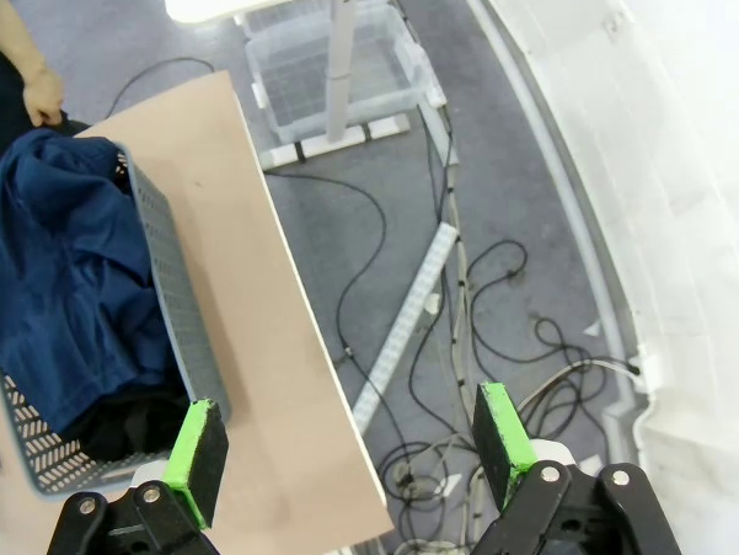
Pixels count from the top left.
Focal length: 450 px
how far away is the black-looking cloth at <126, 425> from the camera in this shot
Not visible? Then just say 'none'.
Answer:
In this image, the depth of the black-looking cloth at <126, 425> is roughly 37.5 cm.
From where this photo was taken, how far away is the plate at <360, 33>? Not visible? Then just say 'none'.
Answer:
none
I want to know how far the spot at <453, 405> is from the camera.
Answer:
The image puts the spot at <453, 405> at a depth of 135.3 cm.
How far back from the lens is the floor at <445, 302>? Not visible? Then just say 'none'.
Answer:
From the viewpoint of this photo, the floor at <445, 302> is 138.3 cm away.
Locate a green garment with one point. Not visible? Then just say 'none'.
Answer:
none
